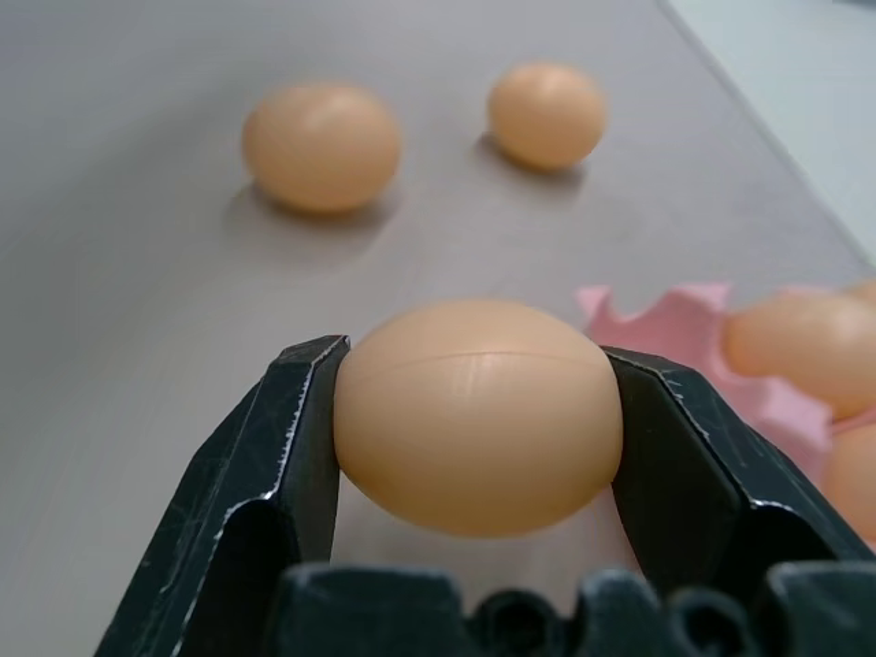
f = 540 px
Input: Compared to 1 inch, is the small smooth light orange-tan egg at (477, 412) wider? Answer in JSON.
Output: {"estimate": true}
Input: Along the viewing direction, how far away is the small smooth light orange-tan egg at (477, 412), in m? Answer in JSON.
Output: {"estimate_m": 0.075}
